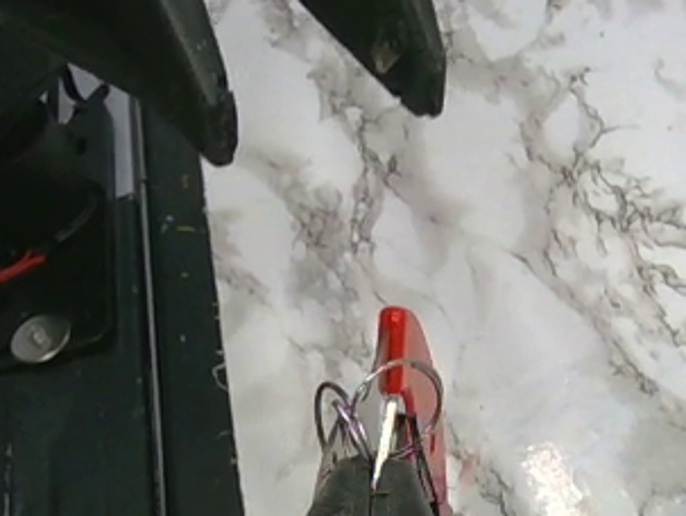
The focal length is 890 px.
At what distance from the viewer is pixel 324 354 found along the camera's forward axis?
400 millimetres

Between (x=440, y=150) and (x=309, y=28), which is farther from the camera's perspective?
(x=309, y=28)

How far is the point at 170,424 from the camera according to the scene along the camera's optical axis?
1.306ft

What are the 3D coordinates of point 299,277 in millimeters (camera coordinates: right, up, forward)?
(-20, -10, 438)

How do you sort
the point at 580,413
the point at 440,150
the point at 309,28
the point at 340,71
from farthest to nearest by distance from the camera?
the point at 309,28 → the point at 340,71 → the point at 440,150 → the point at 580,413

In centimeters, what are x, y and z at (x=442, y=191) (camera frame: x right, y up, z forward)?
(5.1, 3.3, 45.6)

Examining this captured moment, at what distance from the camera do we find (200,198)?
498 millimetres

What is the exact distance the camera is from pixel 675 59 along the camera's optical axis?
485mm

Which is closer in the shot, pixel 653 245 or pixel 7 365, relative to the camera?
pixel 653 245

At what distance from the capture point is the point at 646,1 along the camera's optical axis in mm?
528

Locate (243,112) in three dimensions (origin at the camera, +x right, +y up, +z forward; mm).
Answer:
(-57, 84, 541)

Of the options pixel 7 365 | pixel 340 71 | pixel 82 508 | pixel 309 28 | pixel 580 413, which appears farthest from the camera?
pixel 309 28

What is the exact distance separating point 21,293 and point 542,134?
279mm

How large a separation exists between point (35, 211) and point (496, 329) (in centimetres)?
24.0

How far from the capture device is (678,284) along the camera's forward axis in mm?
382

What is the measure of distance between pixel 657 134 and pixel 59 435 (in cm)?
32.3

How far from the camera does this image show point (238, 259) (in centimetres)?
45.5

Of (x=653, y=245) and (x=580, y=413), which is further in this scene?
(x=653, y=245)

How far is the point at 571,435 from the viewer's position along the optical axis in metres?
0.34

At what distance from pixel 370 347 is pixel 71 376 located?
0.470 feet

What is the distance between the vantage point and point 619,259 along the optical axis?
0.40m

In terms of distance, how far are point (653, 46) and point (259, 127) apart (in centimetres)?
22.6
